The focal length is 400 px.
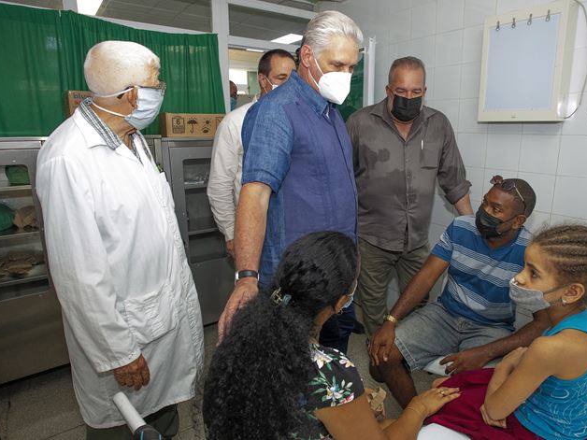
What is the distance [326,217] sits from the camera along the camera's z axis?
4.66 feet

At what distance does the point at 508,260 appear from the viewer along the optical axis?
1.69m

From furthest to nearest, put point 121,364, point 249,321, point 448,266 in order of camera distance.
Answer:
point 448,266, point 121,364, point 249,321

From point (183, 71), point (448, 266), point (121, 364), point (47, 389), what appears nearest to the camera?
point (121, 364)

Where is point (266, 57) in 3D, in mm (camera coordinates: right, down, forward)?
(-156, -987, 2429)

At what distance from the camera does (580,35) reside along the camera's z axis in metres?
1.94

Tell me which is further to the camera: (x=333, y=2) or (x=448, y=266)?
(x=333, y=2)

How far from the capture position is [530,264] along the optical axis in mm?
1200

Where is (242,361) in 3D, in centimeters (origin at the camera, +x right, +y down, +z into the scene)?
(-11, 30, 86)

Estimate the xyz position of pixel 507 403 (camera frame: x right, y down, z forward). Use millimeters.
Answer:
(623, 534, 1107)

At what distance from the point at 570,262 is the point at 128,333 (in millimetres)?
1405

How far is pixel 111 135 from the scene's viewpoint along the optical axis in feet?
4.56

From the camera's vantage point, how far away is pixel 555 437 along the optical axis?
3.62 feet

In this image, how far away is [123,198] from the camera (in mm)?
1359

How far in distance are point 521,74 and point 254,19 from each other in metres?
3.38

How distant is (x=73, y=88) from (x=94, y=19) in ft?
1.54

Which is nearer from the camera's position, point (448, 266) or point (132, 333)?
point (132, 333)

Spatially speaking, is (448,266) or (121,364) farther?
(448,266)

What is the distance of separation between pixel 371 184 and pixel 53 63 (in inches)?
83.8

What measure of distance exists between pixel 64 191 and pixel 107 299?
0.35 metres

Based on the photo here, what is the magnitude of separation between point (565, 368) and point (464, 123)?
75.5 inches

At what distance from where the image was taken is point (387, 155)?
7.57 feet

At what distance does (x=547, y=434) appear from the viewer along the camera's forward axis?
3.63 feet
